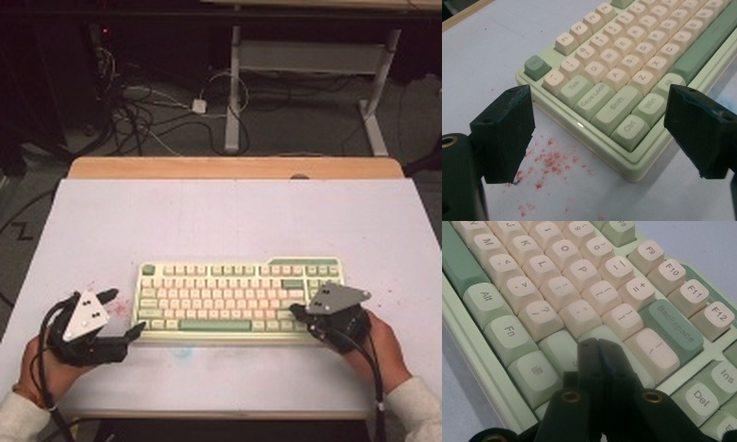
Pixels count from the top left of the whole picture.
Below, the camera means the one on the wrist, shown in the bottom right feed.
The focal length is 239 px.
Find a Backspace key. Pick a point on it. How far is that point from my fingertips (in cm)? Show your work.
Where the fingertips would meet: pixel (596, 366), depth ~ 11.2 cm
Backspace key: pixel (672, 329), depth ~ 12.6 cm
Ahead = object depth - fingertip depth = 12.6 - 11.2 = 1.4 cm
Right of the fingertips ~ 4.2 cm
Down from the fingertips ~ -1.9 cm
Distance = sqrt(ahead**2 + right**2 + down**2) = sqrt(1.4**2 + 4.2**2 + (-1.9)**2) = 4.8 cm
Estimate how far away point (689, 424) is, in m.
0.061
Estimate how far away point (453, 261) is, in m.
0.126
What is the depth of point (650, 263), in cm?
14.7
